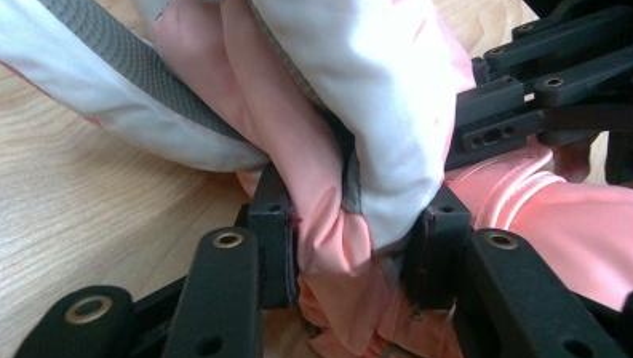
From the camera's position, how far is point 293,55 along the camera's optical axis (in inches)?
2.47

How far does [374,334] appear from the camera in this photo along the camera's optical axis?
0.093m

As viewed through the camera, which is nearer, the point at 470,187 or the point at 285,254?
the point at 285,254

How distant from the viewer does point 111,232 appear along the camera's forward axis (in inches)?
4.14

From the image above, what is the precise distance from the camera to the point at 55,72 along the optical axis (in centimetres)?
6.8

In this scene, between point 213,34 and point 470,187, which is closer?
point 213,34

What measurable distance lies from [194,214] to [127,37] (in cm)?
5.9

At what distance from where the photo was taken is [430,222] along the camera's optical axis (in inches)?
3.00

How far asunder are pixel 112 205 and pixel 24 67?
0.052 meters

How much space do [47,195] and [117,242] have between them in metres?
0.025

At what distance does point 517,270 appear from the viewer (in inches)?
2.53

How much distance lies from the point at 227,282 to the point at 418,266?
0.144 feet

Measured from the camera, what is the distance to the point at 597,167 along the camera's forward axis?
0.244 meters

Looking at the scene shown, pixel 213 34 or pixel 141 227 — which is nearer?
pixel 213 34

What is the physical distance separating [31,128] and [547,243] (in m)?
0.152

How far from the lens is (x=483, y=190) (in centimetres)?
9.6

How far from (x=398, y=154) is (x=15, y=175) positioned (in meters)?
0.110

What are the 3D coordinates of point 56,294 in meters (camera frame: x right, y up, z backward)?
(-0.072, -0.032, -0.094)

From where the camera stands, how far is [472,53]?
0.236 metres

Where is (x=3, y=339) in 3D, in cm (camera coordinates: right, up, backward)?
(-7.9, -4.1, -8.6)

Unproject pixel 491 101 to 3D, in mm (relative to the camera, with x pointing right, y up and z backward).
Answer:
(48, 21, -96)
